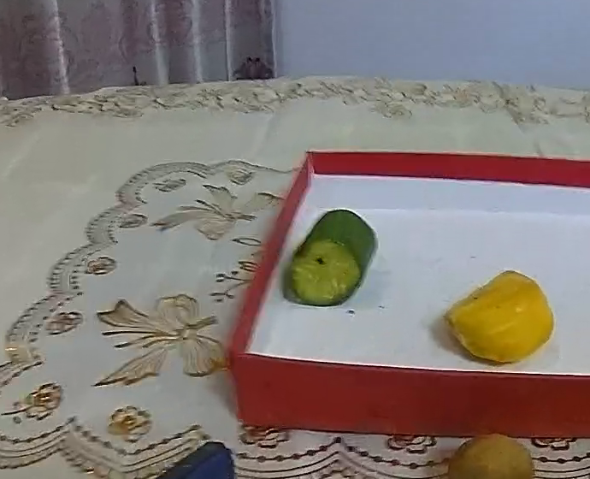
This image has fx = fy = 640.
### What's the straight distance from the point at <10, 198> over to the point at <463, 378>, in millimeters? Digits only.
354

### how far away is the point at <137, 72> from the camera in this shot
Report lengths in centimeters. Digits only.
113.2

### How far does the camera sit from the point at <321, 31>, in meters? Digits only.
1.296

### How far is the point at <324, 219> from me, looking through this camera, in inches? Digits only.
11.5

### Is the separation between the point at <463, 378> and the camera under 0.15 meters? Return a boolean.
false

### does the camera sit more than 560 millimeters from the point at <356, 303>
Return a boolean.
false

